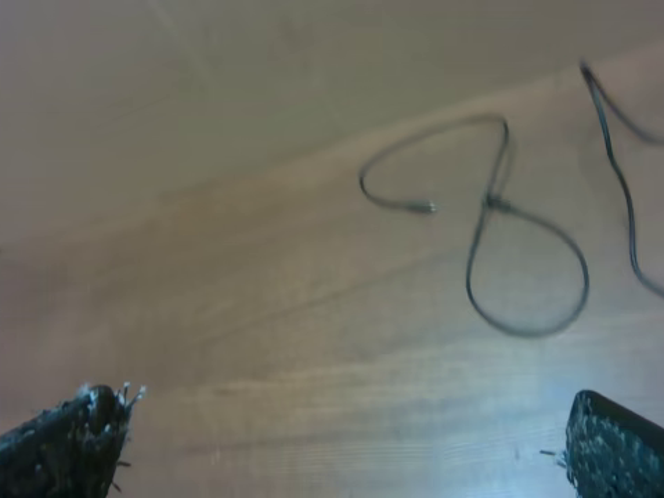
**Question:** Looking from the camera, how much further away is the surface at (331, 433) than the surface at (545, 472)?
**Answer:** 9.9 centimetres

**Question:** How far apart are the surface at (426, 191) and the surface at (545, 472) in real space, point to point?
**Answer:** 35.3 centimetres

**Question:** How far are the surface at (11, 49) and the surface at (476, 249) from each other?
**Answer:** 66.5 centimetres

